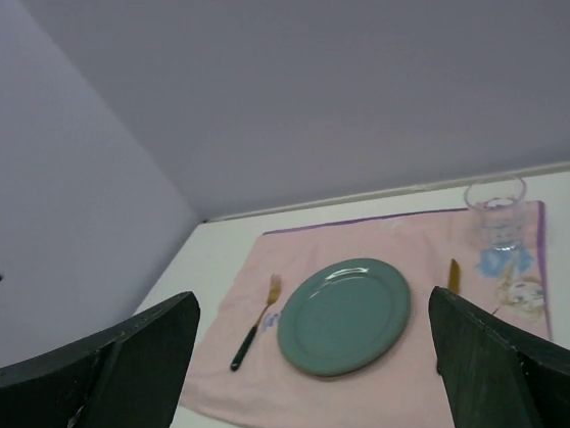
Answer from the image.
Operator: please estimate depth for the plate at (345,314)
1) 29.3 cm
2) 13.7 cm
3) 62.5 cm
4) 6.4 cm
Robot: 3
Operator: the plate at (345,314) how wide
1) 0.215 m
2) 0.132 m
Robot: 1
